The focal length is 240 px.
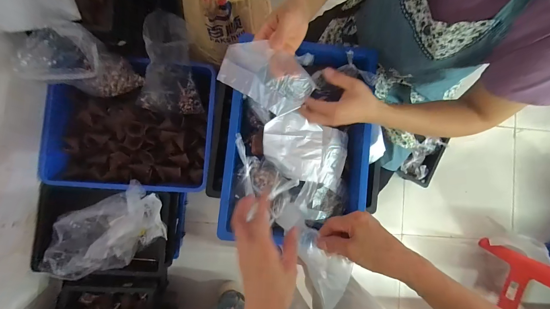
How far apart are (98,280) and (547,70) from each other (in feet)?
4.290

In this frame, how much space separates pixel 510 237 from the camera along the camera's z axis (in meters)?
1.141

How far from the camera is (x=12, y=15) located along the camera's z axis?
2.184 ft

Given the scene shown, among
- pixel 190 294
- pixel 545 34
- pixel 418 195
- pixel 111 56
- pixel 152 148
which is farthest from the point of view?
pixel 418 195

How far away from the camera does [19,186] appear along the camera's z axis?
785 millimetres

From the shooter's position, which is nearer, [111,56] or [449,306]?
[449,306]

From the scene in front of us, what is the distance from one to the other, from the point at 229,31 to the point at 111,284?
1.000 m

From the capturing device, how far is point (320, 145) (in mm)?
545

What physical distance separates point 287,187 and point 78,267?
82.2cm

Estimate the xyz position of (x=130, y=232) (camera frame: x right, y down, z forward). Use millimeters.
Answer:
(-509, 275, 846)

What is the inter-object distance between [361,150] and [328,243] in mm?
245

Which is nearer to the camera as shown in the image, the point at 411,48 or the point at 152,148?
the point at 411,48

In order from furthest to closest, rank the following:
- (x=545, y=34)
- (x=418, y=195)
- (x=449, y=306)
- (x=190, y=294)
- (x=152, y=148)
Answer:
(x=418, y=195)
(x=190, y=294)
(x=152, y=148)
(x=545, y=34)
(x=449, y=306)

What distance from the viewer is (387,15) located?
0.462 metres

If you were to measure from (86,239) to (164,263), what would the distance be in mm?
276

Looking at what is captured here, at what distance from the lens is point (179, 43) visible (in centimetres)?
81.4

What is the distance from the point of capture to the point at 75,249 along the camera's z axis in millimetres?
814

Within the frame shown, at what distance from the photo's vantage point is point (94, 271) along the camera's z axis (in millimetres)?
826

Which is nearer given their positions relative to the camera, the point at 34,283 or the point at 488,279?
the point at 34,283

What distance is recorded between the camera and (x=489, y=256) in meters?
1.155

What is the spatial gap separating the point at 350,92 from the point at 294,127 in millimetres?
179

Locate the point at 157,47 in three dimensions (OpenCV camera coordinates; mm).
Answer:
(-389, -354, 790)

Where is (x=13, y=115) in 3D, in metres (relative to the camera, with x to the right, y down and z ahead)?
(-0.828, -0.124, 0.764)
